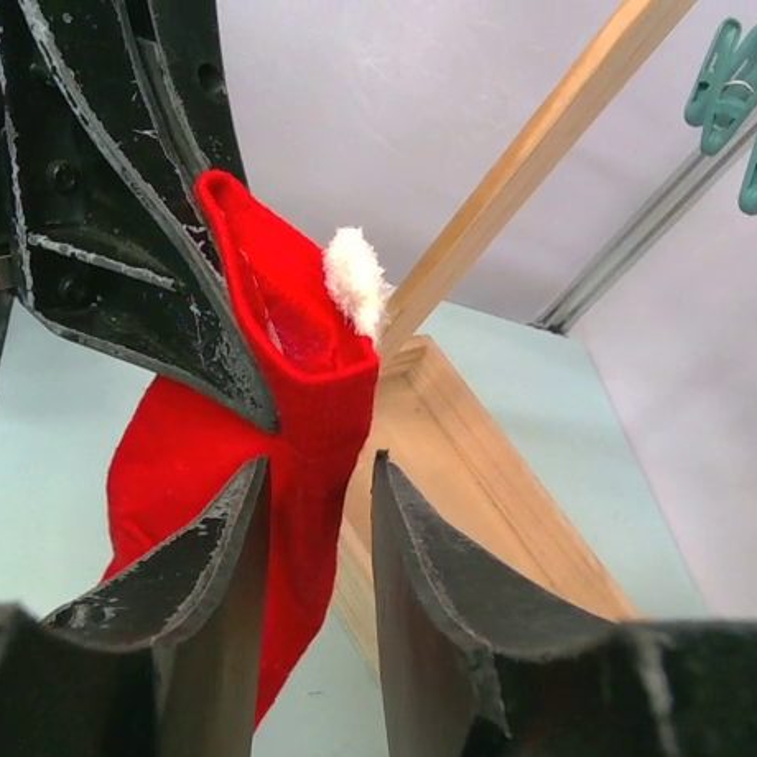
[request] So to get the pinched red sock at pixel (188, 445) to the dangling teal plastic clothespin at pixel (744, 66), are we moving it closer to the camera or farther from the camera?
[reply] farther
[request] Getting the dangling teal plastic clothespin to the pinched red sock means moving it which way on screen, right or left?
[reply] left
[request] Image question: is the pinched red sock up or down from the dangling teal plastic clothespin?
[reply] down
